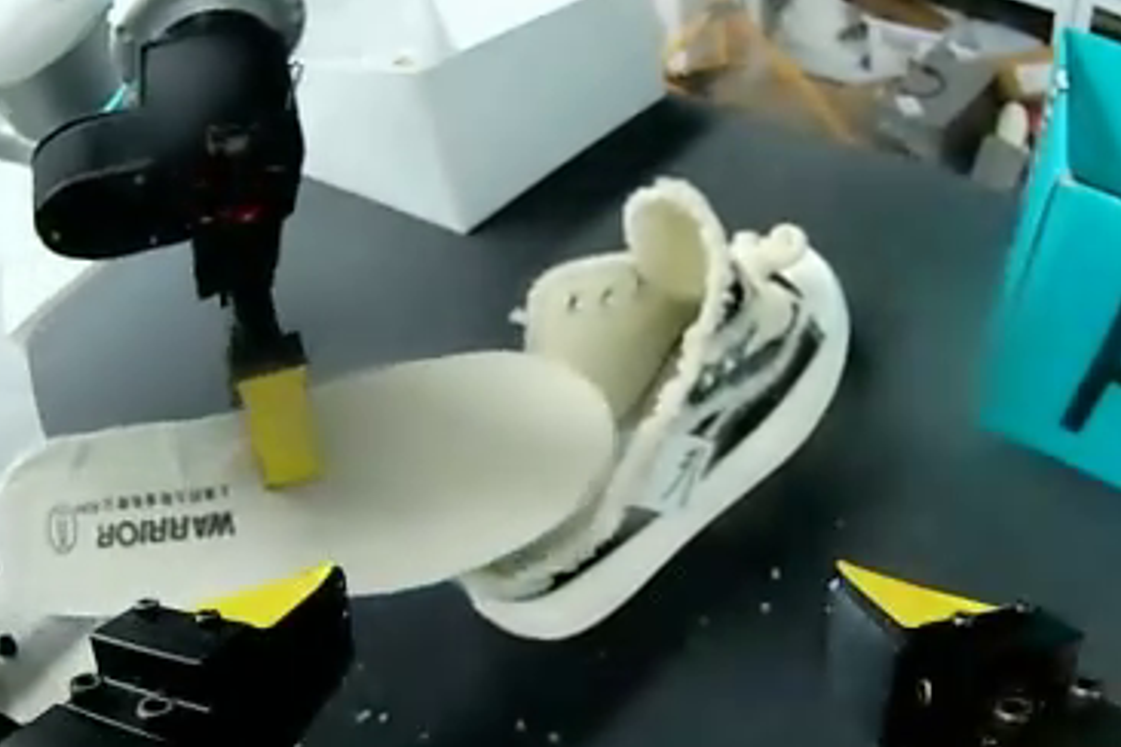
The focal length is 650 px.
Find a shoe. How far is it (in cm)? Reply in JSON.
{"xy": [705, 335], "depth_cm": 23.5}
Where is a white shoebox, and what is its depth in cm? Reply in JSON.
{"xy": [454, 81], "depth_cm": 43.1}
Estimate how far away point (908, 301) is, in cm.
38.6
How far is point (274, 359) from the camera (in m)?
0.197
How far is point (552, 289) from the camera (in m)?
0.283
